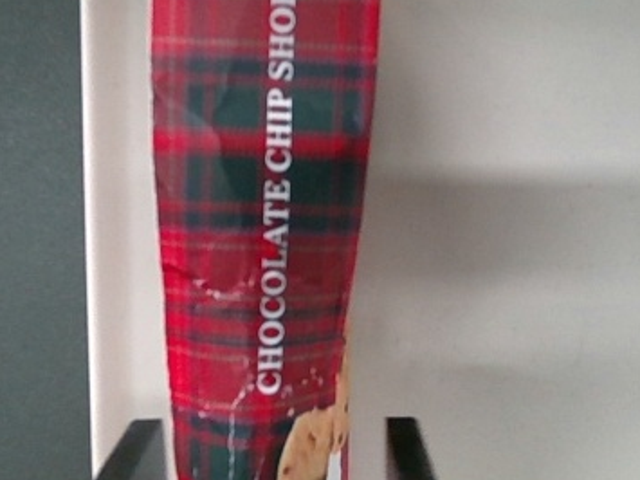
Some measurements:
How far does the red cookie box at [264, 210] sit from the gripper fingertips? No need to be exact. 7 centimetres.
